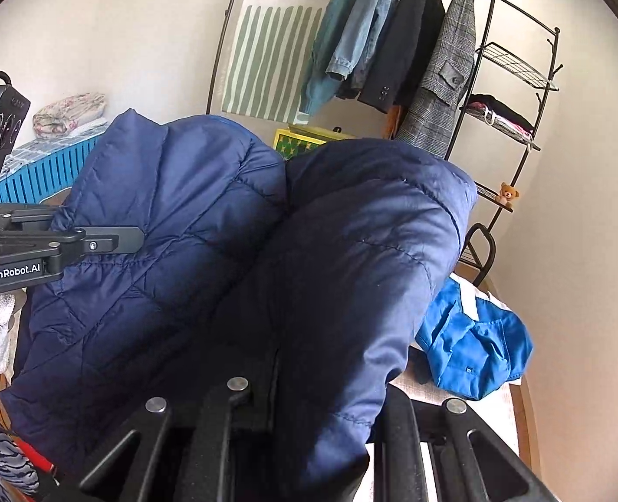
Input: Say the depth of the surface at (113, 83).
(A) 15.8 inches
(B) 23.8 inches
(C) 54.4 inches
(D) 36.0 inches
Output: C
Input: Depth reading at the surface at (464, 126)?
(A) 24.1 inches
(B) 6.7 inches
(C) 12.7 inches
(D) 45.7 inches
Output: D
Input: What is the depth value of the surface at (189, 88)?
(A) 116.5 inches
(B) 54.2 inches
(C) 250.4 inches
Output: B
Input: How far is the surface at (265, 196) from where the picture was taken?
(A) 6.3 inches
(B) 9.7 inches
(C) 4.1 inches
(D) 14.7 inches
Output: A
